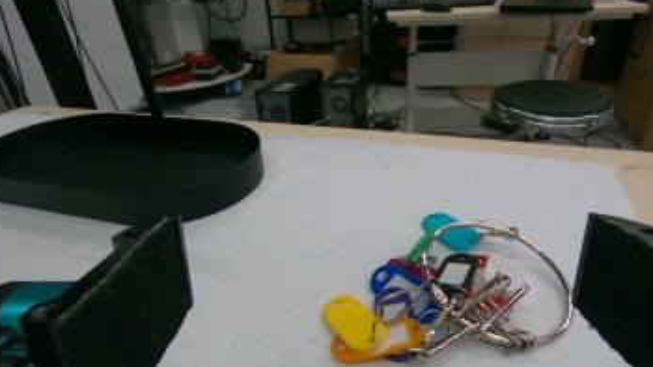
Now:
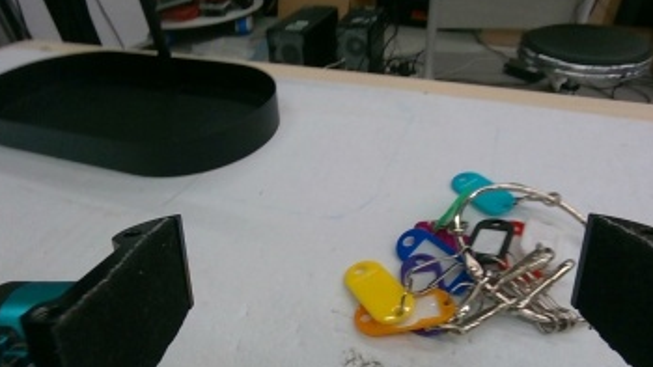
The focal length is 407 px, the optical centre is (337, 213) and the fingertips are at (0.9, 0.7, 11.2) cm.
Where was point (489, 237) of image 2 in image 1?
[455, 270]
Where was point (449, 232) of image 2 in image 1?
[417, 266]
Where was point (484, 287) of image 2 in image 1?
[449, 314]
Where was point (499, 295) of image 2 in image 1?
[463, 320]
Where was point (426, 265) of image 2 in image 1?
[395, 295]
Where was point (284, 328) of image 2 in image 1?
[265, 360]
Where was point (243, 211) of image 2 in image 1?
[229, 255]
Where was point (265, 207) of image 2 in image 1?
[250, 251]
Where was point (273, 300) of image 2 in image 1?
[255, 335]
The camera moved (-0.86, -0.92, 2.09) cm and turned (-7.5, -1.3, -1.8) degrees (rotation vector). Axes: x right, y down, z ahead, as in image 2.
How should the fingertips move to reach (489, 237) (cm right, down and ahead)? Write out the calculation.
Same point in image 1: (455, 270)
Lens distortion: small
Corrected for the turn = (455, 270) rotated by (7.5, 1.3, 1.8) degrees = (463, 220)
Parallax in x = 463 − 489 = -26 px
Pixels from centre = 463 − 337 = 126 px
Depth = (focal length × move right − pixels from centre × move ahead) ÷ parallax = (407 × (-0.86) − 126 × 2.09) ÷ (-26) = (-350.02 − 263.34) ÷ (-26) = -613.36 ÷ (-26) = 23.6 cm
Right of the camera = (x − centre x) × depth ÷ focal length = (489 − 337) × 23.6 ÷ 407 = 8.8 cm
Down from the camera = (y − centre y) × depth ÷ focal length = (237 − 213) × 23.6 ÷ 407 = 1.4 cm
From the fingertips = (right, down, depth) − fingertips = (8.8, 1.4, 23.6) − (0.9, 0.7, 11.2) = (7.9, 0.7, 12.4) cm
Between the fingers? no
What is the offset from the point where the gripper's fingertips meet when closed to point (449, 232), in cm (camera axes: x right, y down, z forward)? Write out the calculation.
Same point in image 1: (417, 266)
Lens distortion: small
Corrected for the turn = (417, 266) rotated by (7.5, 1.3, 1.8) degrees = (425, 215)
Parallax in x = 425 − 449 = -24 px
Pixels from centre = 425 − 337 = 88 px
Depth = (focal length × move right − pixels from centre × move ahead) ÷ parallax = (407 × (-0.86) − 88 × 2.09) ÷ (-24) = (-350.02 − 183.92) ÷ (-24) = -533.94 ÷ (-24) = 22.2 cm
Right of the camera = (x − centre x) × depth ÷ focal length = (449 − 337) × 22.2 ÷ 407 = 6.1 cm
Down from the camera = (y − centre y) × depth ÷ focal length = (232 − 213) × 22.2 ÷ 407 = 1.0 cm
From the fingertips = (right, down, depth) − fingertips = (6.1, 1.0, 22.2) − (0.9, 0.7, 11.2) = (5.2, 0.3, 11.0) cm
Between the fingers? no
